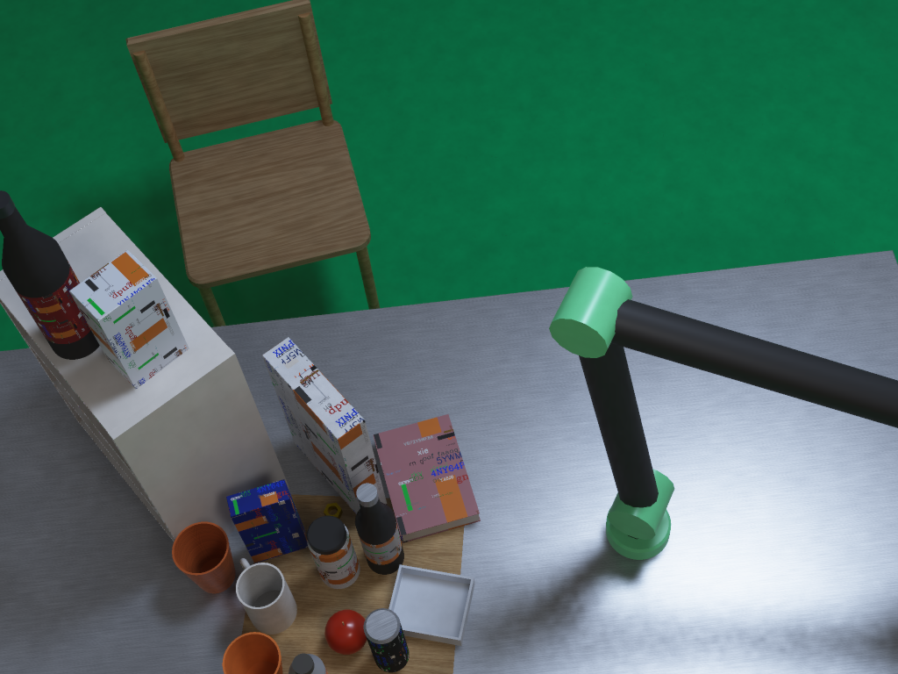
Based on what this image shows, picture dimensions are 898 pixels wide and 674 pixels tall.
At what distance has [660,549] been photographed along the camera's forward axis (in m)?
1.962

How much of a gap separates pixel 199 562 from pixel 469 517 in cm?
43.5

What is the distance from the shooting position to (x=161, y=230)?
361.2 cm

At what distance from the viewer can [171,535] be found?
2.036m

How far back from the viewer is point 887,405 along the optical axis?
1572 millimetres

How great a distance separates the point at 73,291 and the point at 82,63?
8.626 feet

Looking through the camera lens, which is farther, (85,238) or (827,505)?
(827,505)

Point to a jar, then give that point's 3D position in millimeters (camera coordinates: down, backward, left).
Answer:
[333, 552], at (318, -1866, 170)

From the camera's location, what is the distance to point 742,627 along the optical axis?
1.899 meters

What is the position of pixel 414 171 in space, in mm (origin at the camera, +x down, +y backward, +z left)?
(-479, -3661, 100)

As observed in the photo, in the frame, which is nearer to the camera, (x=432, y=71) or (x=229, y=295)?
(x=229, y=295)

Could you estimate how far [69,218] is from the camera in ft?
12.011

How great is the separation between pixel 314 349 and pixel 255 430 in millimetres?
356

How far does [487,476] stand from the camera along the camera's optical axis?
2.069 metres

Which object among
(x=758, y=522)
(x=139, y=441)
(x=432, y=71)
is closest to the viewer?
(x=139, y=441)

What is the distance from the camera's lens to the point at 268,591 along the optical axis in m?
1.981

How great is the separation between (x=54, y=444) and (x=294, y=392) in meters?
0.548

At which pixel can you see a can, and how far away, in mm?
(386, 640), 1790 mm

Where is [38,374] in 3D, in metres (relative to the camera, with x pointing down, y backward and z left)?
(0.066, -2.245, 0.730)
